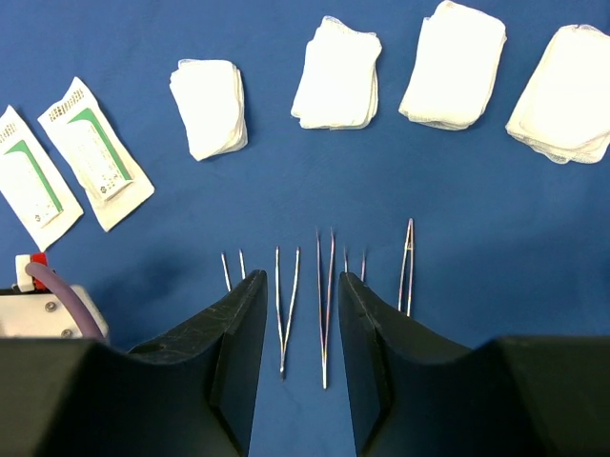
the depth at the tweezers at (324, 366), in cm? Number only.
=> 27.2
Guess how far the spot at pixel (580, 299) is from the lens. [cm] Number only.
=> 23.3
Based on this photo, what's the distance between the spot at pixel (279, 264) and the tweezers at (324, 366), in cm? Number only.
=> 8.1
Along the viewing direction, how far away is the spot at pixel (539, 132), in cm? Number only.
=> 23.0
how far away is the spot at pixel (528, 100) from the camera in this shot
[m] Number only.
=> 0.235
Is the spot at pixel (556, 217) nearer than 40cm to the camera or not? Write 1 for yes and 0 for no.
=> 1
